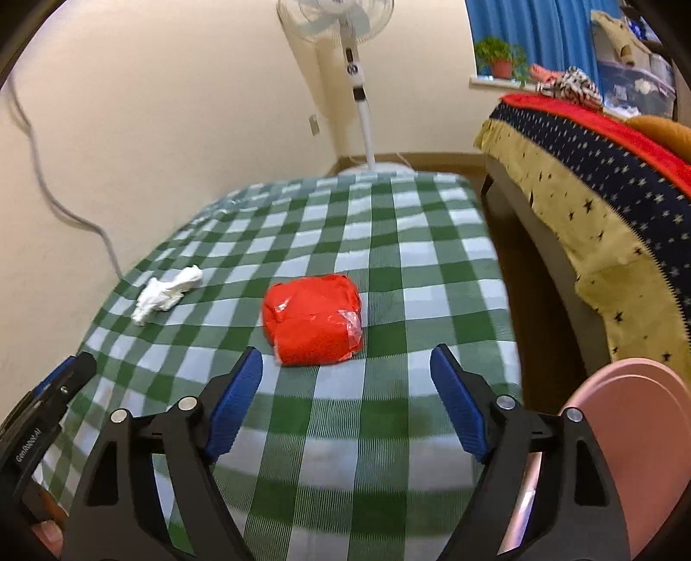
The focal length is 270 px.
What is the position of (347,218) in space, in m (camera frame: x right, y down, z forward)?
(0.003, -0.077, 0.309)

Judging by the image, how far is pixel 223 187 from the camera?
20.76 inches

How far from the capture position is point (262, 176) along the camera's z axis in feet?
2.232

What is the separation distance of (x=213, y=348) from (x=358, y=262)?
0.483 ft

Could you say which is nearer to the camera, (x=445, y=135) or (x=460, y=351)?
(x=460, y=351)

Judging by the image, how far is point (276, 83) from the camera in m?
0.677

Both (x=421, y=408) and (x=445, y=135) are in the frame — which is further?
(x=445, y=135)

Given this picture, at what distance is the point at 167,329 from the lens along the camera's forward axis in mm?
221

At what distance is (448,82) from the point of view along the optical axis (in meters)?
0.932

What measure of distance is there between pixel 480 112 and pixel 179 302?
1450mm

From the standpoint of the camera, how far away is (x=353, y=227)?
291mm

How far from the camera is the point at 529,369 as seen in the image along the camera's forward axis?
1.467ft

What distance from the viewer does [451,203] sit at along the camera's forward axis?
0.282m

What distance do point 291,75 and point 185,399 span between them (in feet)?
3.578

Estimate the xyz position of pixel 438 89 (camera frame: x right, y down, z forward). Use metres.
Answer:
(0.452, -0.936, 0.973)

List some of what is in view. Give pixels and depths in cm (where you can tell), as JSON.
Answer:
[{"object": "pink bin", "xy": [638, 431]}, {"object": "tissue", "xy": [166, 294], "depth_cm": 24.5}, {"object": "red wrapper", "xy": [312, 324], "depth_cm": 16.9}, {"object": "table", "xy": [432, 241], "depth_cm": 23.8}]

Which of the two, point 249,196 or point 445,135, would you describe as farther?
point 445,135

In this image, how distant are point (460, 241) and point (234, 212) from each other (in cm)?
34.0
